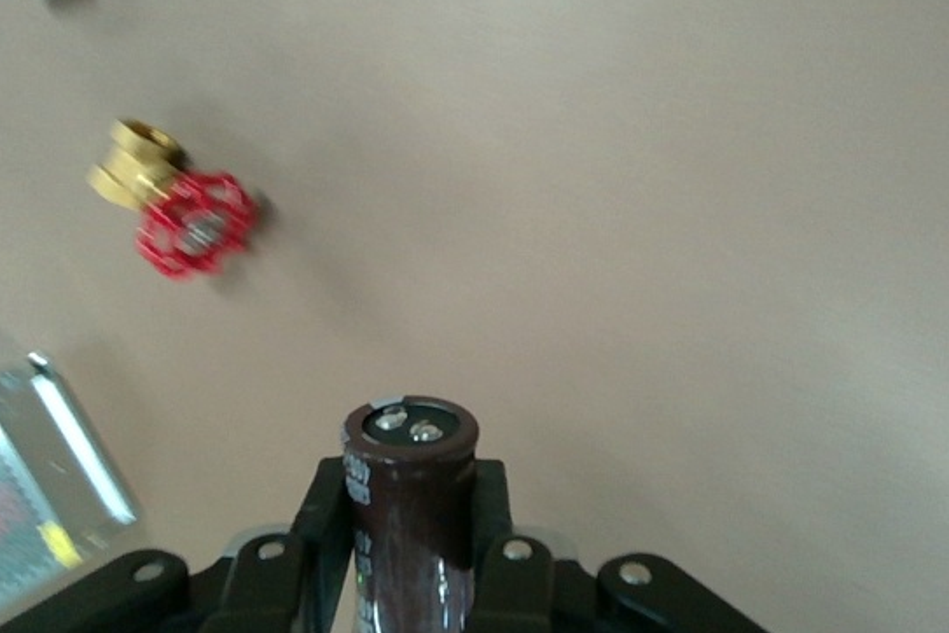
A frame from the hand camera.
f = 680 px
With respect to the red valve, the dark brown capacitor is positioned to the right in the frame.
the depth move for the red valve to reach the dark brown capacitor, relative to the camera, is closer
Sliding the red valve over to the dark brown capacitor would move it in the image in this vertical direction: down.
